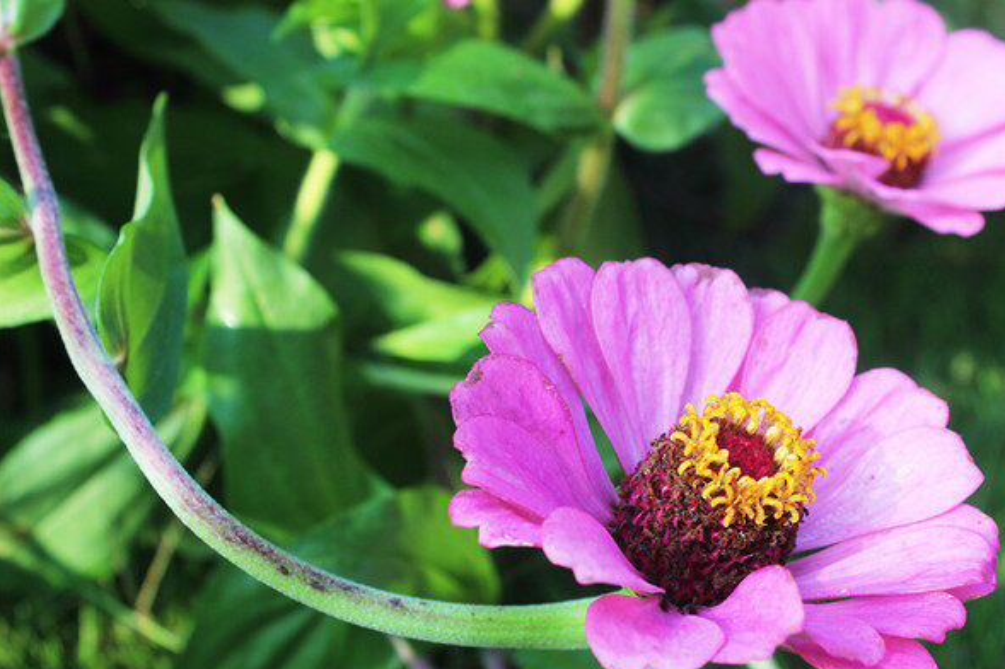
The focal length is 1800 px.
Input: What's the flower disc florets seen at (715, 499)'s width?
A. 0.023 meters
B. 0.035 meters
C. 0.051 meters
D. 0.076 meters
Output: A
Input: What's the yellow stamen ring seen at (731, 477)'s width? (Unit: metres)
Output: 0.020 meters.
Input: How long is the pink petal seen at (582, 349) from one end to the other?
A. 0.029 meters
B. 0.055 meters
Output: A
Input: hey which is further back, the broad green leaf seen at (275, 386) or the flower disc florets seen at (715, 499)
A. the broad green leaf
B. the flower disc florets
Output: A
